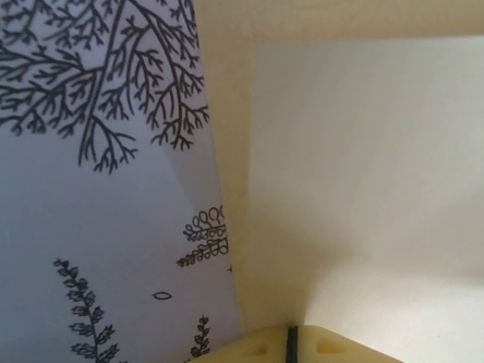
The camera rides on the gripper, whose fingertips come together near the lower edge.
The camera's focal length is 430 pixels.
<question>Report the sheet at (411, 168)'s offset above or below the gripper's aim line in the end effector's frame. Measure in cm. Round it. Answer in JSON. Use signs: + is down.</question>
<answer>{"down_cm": -4}</answer>
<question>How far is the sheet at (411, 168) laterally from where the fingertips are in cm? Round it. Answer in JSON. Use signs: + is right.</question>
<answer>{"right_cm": 3}</answer>
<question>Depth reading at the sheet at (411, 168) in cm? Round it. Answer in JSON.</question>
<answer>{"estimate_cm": 9}</answer>
